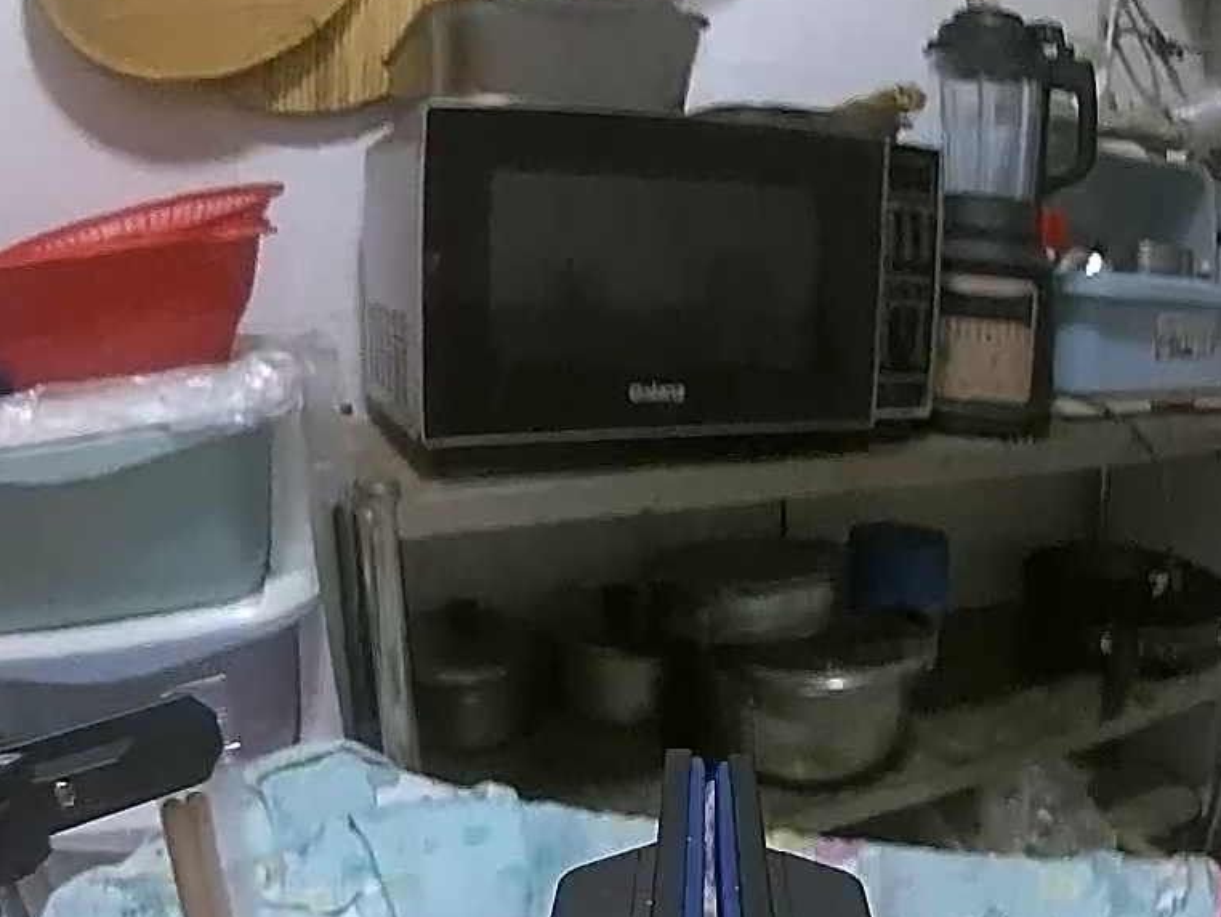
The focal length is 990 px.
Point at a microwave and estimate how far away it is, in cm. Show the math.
Pixel: (568, 281)
Endpoints: (650, 114), (650, 443)
Apparent size = 443 - 114 = 329 px
Real size ≈ 25.9 cm
Distance from the camera = focal length · real size / apparent size = 990 · 25.9 / 329 = 77.9 cm
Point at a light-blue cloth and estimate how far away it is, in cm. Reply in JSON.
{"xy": [380, 880], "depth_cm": 53.0}
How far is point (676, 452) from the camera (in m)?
0.806
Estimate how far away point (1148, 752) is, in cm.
139.0
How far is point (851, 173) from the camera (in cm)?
77.7
